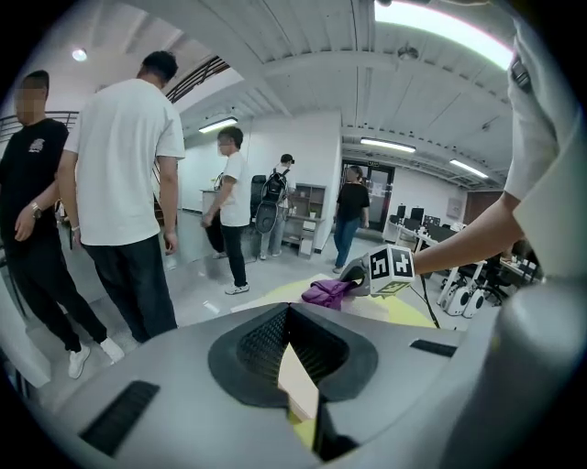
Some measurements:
Q1. Quick check: how far is the surface at x=185, y=213 from the surface at x=285, y=275?
A. 738 centimetres
B. 372 centimetres
C. 1464 centimetres
D. 188 centimetres
A1. B

Q2. Need depth of the surface at x=185, y=213 from the camera.
A. 1625 centimetres
B. 358 centimetres
C. 593 centimetres
D. 981 centimetres
A2. B

Q3. How far off is the surface at x=418, y=231 from whoever took this picture?
A. 379 centimetres
B. 130 centimetres
C. 222 centimetres
D. 649 centimetres
A3. C

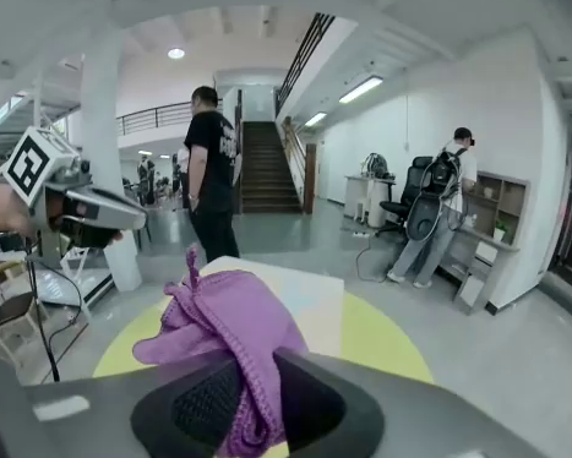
Q4. Quick check: how far is the surface at x=387, y=207 from the surface at x=271, y=236?
A. 329 centimetres
B. 36 centimetres
C. 75 centimetres
D. 158 centimetres
A4. D

Q5. Need depth of the surface at x=112, y=279 from the camera.
A. 41 centimetres
B. 74 centimetres
C. 133 centimetres
D. 240 centimetres
A5. C

Q6. How far off is the surface at x=390, y=331 from whoever took this picture?
A. 61 centimetres
B. 34 centimetres
C. 111 centimetres
A6. B

